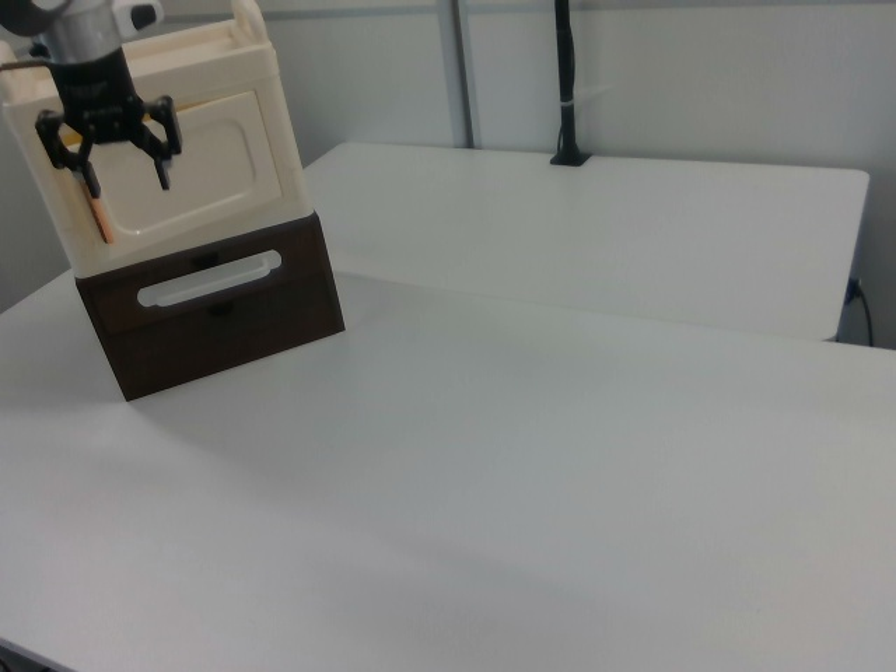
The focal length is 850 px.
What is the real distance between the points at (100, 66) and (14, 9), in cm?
14.3
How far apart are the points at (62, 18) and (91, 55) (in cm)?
4.2
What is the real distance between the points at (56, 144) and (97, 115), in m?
0.058
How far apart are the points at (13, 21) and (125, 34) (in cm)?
15.3
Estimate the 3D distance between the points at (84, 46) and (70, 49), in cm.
1.3
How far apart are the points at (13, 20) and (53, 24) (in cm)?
9.4
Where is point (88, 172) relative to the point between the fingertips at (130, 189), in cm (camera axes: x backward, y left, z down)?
3.3, 3.5, -1.3
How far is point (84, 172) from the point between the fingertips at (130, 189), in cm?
5.4
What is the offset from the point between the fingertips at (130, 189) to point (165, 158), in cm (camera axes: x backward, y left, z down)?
2.6, -4.9, -3.0
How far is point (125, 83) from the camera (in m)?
0.886
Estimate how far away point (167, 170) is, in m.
0.970
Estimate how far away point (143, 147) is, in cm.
93.6
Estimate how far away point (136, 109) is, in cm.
91.2
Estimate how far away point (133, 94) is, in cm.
90.5
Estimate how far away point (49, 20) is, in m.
0.746
